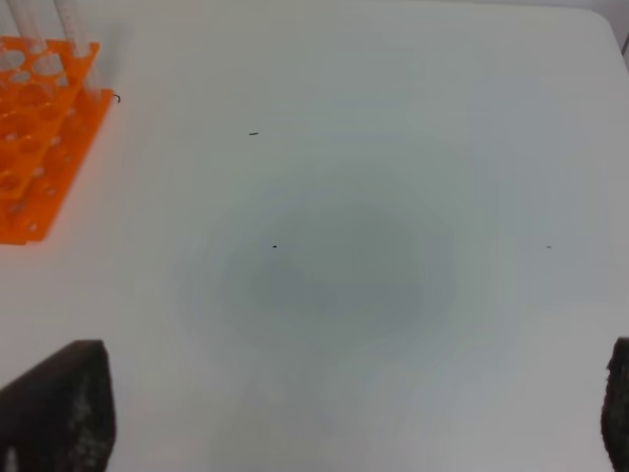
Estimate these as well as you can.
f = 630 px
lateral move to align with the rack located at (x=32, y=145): 22.1 cm left
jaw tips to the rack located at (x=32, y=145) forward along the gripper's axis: 34.9 cm
